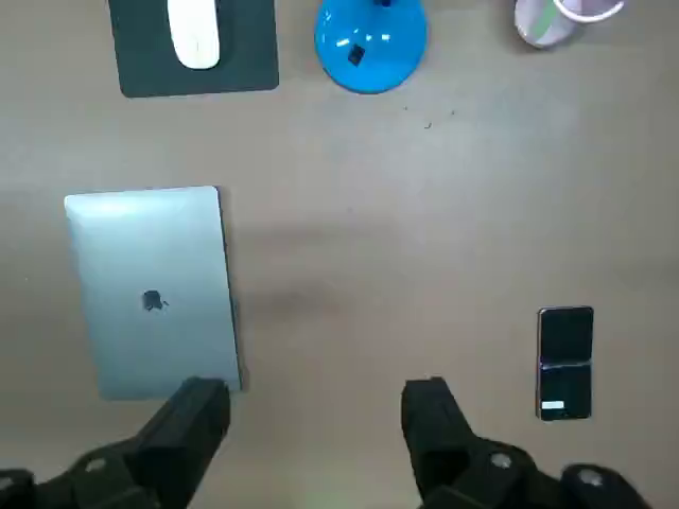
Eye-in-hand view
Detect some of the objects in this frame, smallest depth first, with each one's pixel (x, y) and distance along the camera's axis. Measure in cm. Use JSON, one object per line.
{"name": "white computer mouse", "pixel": [192, 23], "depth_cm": 49.1}
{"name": "blue lamp base", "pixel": [363, 46], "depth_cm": 50.7}
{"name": "dark gray mouse pad", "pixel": [149, 65], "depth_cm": 52.2}
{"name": "silver laptop", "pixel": [152, 269], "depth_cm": 56.5}
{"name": "black smartphone", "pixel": [563, 384], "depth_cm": 58.3}

